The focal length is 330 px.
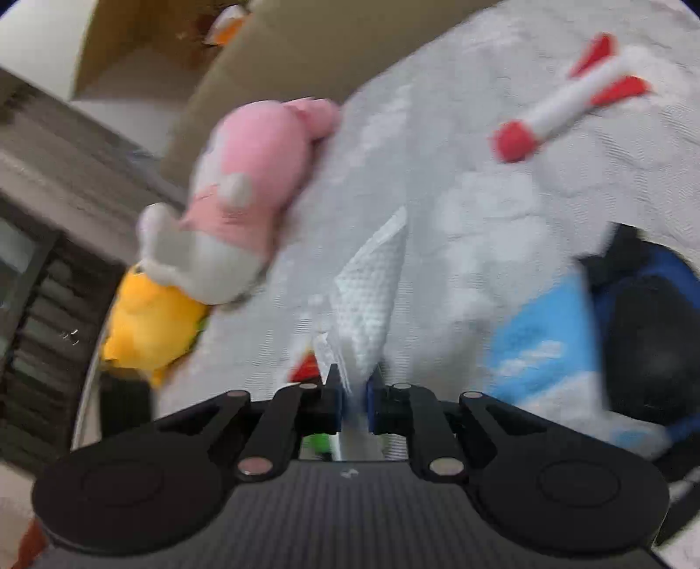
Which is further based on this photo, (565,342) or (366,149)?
(366,149)

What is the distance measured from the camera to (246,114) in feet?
1.561

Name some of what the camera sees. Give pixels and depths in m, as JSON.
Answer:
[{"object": "cardboard box", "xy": [245, 66], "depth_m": 0.624}, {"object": "yellow plush", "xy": [149, 324], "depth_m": 0.581}, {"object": "white tissue", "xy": [372, 307], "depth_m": 0.131}, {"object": "blue tissue pack", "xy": [538, 346], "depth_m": 0.134}]

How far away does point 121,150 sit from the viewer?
1.326 m

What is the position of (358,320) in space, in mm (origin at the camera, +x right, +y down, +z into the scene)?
(3, 9, 130)

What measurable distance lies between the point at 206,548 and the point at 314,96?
2.743ft

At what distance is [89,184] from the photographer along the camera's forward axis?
1232 mm

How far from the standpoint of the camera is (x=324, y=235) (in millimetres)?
434

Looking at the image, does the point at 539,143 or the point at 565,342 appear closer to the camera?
the point at 565,342

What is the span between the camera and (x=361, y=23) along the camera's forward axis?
505mm

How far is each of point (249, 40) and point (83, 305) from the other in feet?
5.128

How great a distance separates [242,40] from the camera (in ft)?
1.842

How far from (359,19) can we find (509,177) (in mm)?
553

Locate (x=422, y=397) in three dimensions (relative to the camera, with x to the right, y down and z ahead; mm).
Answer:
(21, 29, 90)

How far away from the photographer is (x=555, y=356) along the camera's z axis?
4.96 inches

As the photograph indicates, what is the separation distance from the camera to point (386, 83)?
1.756 ft

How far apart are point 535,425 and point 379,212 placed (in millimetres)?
323

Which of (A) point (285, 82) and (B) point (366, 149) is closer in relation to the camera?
(B) point (366, 149)
